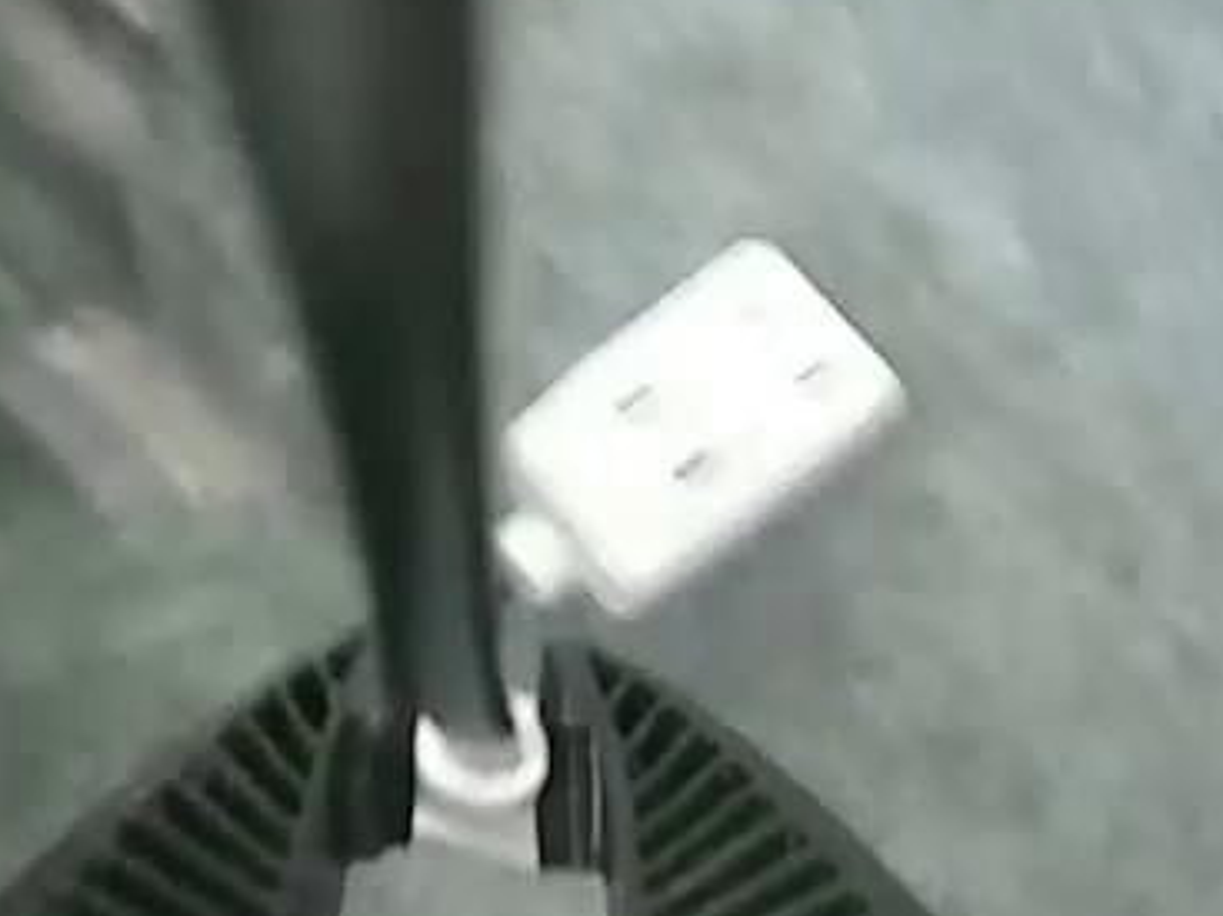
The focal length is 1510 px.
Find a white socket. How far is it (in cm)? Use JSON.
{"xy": [694, 431], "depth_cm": 19.9}
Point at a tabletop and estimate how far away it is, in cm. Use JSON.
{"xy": [1221, 134], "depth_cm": 24.2}
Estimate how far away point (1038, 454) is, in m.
0.225
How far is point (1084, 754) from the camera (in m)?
0.214
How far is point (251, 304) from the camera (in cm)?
22.5
